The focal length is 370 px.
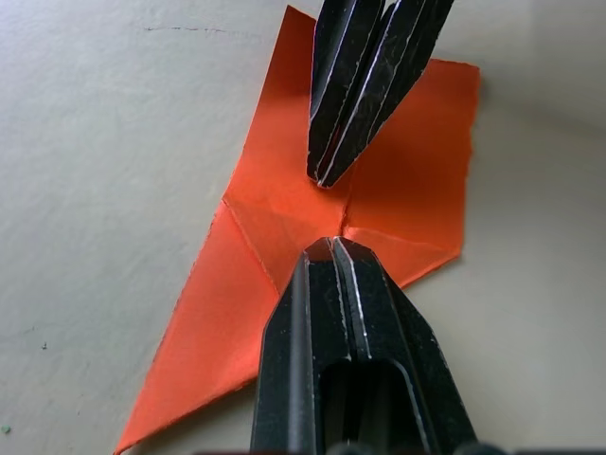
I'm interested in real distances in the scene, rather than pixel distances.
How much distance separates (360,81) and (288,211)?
0.041 meters

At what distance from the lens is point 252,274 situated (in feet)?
0.321

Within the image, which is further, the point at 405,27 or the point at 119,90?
the point at 119,90

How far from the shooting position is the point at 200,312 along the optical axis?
9.4 centimetres

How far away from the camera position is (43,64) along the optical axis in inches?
5.54

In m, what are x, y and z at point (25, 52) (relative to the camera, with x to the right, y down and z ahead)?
(-0.108, -0.067, 0.144)

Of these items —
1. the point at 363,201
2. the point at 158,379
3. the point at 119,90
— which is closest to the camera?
the point at 158,379

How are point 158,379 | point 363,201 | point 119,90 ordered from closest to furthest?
1. point 158,379
2. point 363,201
3. point 119,90

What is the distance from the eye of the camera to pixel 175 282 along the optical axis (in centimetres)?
10.1

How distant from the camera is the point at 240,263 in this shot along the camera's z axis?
3.91 inches

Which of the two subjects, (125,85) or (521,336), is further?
(125,85)

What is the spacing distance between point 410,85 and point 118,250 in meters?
0.094

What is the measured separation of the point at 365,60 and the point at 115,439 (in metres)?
0.110

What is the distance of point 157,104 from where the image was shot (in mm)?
131

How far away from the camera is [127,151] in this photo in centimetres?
12.2

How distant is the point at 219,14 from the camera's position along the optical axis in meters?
0.152

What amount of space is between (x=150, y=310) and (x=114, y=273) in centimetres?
1.6

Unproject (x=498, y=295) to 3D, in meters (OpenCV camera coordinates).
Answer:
(0.054, 0.019, 0.103)

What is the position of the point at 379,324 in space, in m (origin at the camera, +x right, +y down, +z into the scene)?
(0.012, 0.016, 0.061)

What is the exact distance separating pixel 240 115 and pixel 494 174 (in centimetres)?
8.6

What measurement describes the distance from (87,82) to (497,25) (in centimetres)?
16.1

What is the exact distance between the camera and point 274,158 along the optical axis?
4.68 inches

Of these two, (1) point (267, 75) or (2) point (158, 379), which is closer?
(2) point (158, 379)
